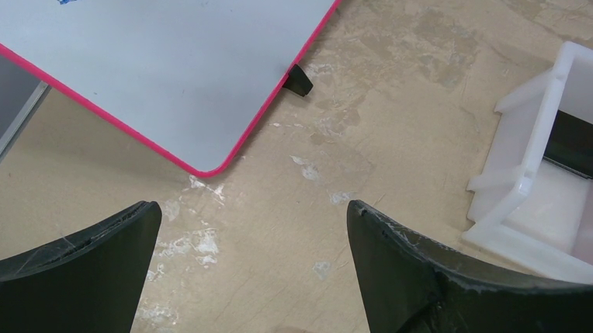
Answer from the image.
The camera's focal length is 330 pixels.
To push the pink-edged whiteboard at pixel (168,42) aside, should the gripper travel along the left or right part of the frame? Return JSON.
Answer: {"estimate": "left"}
For someone behind the camera facing the same way, is the white bin at pixel (530,213) on their right-hand side? Return JSON.
Answer: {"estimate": "yes"}
